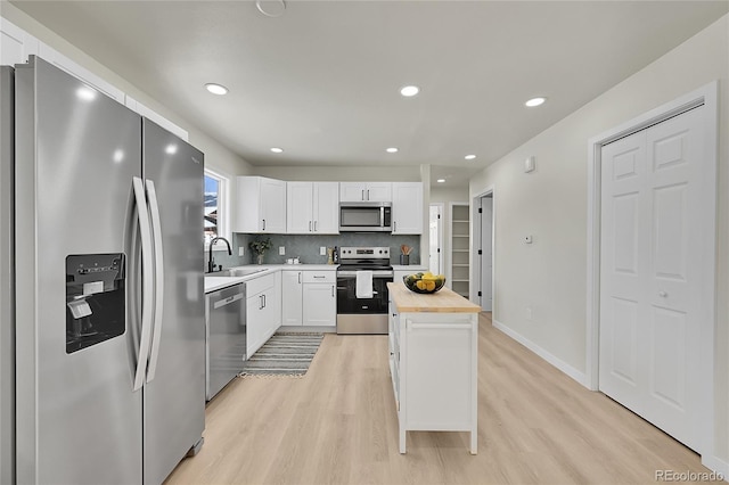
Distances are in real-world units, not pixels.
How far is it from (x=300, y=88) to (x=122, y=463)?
2.41 meters

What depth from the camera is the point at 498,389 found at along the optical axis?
2572 millimetres

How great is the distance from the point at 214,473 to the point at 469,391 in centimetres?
150

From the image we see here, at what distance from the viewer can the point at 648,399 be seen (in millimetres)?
2107

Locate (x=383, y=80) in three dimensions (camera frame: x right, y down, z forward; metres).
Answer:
(0.14, -1.18, 2.21)

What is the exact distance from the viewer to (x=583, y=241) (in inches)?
106

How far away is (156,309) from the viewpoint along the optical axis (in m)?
1.31

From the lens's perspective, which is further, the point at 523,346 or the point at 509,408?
the point at 523,346

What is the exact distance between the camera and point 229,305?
2.58 metres

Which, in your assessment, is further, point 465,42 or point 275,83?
point 275,83

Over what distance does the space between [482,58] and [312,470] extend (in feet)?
8.78

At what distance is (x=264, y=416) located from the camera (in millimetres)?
2184

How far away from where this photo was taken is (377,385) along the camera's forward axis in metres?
2.66

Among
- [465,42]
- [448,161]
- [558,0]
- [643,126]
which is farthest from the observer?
[448,161]

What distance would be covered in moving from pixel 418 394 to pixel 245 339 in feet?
6.02

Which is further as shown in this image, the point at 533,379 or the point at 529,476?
the point at 533,379

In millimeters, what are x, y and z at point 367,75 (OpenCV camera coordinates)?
(20, -1187, 2150)

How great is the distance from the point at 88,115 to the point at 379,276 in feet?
11.3

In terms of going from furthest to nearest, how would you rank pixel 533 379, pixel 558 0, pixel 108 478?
pixel 533 379
pixel 558 0
pixel 108 478

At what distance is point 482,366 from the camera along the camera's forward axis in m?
3.07

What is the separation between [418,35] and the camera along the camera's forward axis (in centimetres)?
173

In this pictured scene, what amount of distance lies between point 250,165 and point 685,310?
5013mm

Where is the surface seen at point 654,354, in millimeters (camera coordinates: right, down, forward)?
(1983, 768, 2068)
